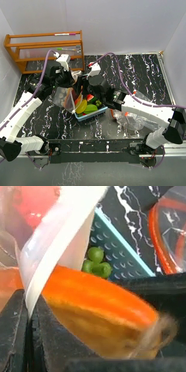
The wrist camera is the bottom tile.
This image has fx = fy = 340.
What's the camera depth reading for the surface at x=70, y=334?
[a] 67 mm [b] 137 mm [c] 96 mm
[c]
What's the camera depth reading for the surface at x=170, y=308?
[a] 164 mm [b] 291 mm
[a]
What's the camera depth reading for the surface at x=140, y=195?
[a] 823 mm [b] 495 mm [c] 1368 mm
[b]
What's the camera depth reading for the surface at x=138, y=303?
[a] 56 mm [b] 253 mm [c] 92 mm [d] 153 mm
[d]
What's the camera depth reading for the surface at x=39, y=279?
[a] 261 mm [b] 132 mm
[b]
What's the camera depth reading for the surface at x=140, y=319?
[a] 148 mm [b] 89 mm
[a]
